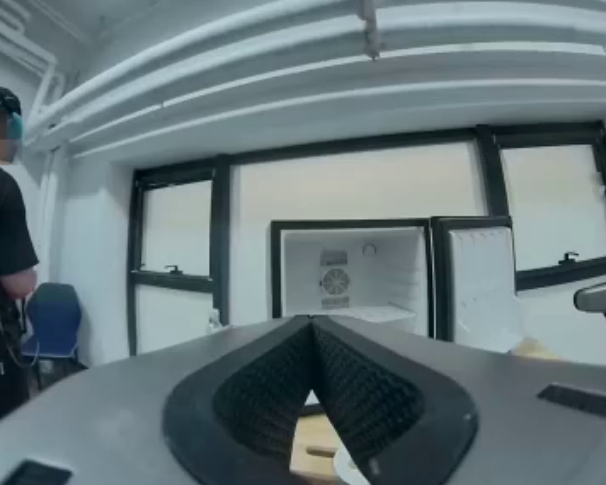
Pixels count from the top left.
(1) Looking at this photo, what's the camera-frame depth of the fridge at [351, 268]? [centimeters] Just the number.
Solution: 82.4
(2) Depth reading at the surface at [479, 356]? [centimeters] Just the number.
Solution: 7.3
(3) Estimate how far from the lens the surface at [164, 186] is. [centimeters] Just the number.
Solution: 186.7
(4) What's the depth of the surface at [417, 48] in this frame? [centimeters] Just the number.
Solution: 90.4
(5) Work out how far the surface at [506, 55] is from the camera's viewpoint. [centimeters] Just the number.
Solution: 82.4
